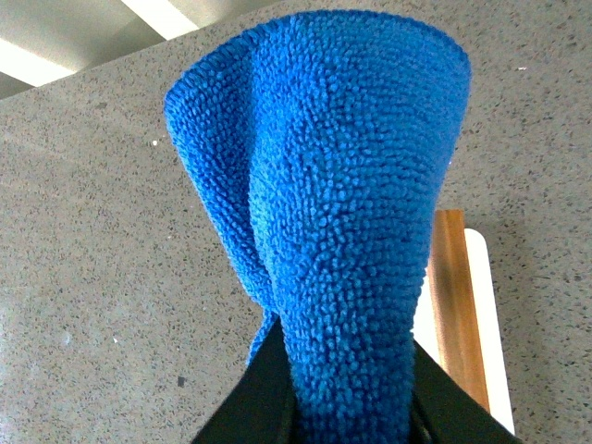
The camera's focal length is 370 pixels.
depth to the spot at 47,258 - 13.3 inches
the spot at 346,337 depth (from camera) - 2.4 inches
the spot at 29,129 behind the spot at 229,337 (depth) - 3.7 inches
